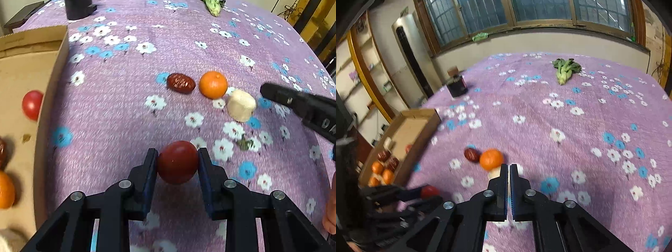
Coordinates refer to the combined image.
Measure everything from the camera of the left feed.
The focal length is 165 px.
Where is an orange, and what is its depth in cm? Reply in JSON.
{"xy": [213, 85], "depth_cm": 17.6}
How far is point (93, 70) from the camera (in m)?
0.175
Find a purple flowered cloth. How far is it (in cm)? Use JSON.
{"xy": [137, 63], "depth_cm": 19.5}
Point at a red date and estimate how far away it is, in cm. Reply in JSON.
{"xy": [181, 83], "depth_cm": 17.5}
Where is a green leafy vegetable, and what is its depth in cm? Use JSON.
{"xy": [210, 2], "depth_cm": 35.3}
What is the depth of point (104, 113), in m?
0.150
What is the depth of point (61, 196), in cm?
9.8
